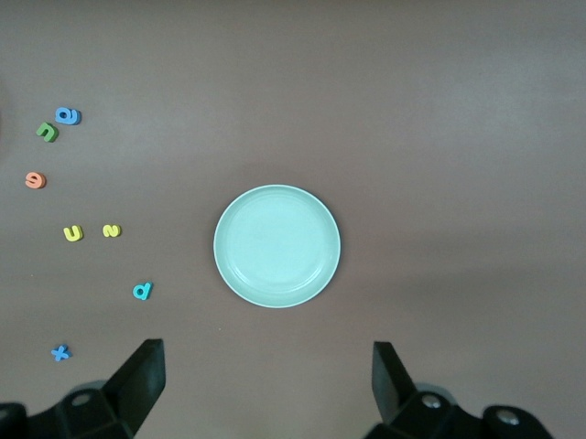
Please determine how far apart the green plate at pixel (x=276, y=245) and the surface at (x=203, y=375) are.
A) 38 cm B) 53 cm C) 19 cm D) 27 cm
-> D
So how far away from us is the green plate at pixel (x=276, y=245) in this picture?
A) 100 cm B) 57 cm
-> B
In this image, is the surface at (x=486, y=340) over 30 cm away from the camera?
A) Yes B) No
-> A
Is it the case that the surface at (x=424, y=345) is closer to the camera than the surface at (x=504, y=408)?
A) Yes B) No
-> B
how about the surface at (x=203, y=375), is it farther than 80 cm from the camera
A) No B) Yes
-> A
